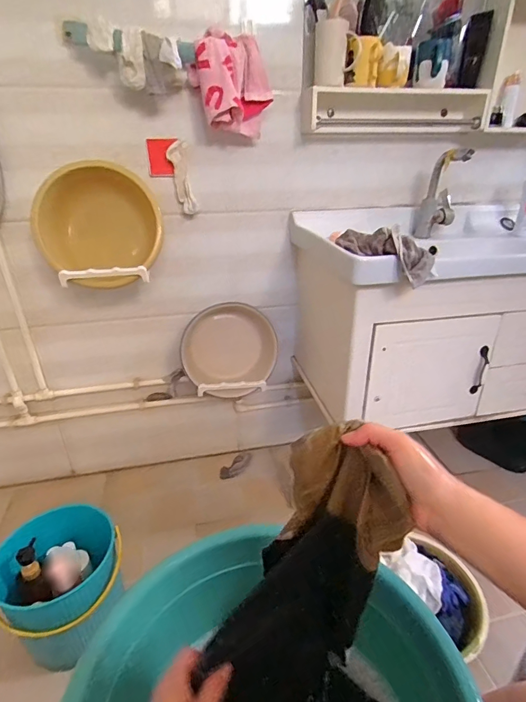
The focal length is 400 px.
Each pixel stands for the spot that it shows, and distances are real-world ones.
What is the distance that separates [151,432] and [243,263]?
2.396ft

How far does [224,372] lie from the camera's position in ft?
4.289

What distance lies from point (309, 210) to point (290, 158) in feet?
0.504

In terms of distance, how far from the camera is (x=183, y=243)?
1.196 metres

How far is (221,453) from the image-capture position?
5.085ft

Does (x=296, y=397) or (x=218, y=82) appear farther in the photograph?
(x=296, y=397)

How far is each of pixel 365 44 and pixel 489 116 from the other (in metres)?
0.409

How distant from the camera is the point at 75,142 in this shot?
1.050m

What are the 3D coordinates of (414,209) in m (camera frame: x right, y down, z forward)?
(0.459, -0.428, 1.204)

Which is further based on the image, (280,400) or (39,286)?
(280,400)

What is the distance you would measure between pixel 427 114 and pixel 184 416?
1255 millimetres

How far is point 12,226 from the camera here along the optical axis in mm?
1037

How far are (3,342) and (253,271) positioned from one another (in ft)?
2.525

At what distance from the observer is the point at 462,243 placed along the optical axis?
1.320 m

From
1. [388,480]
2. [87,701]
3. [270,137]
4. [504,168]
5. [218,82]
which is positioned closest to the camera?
[388,480]

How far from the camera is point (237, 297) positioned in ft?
4.220

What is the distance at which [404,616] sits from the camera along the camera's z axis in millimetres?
497

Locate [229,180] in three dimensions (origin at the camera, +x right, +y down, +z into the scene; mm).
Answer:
(-95, -481, 1120)

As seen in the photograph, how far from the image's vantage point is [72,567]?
89.2 centimetres

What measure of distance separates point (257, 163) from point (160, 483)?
3.806 ft

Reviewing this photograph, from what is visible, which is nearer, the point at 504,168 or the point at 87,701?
the point at 87,701

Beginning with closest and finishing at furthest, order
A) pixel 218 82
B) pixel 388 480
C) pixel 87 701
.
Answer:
pixel 388 480 → pixel 87 701 → pixel 218 82

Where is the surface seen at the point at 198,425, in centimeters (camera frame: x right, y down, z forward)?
(-24.7, 28.4, 151.5)
